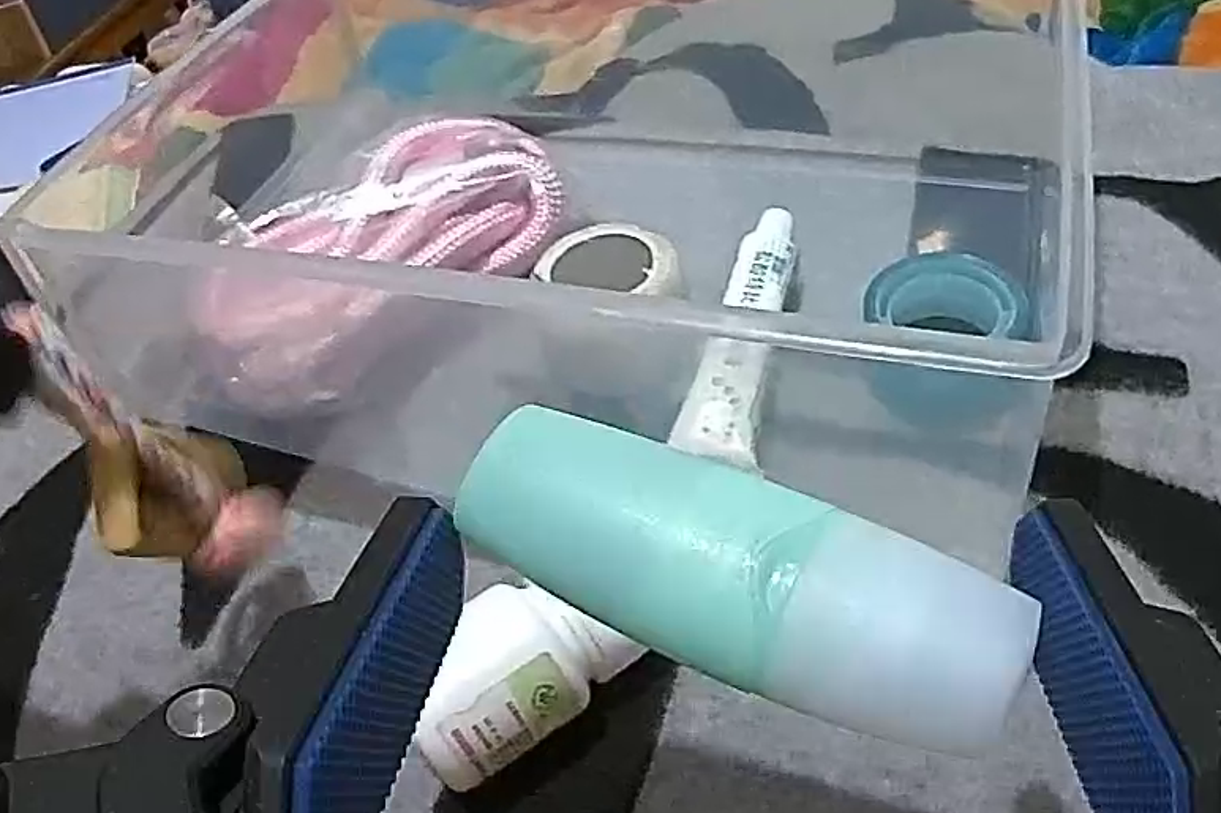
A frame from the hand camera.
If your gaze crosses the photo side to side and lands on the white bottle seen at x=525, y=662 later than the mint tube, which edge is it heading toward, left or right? left
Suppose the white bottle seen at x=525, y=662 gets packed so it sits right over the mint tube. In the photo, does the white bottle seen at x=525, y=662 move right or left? right
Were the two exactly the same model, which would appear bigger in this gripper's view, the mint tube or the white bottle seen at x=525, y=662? the mint tube
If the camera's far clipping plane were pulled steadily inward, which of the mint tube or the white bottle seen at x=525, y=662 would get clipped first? the white bottle
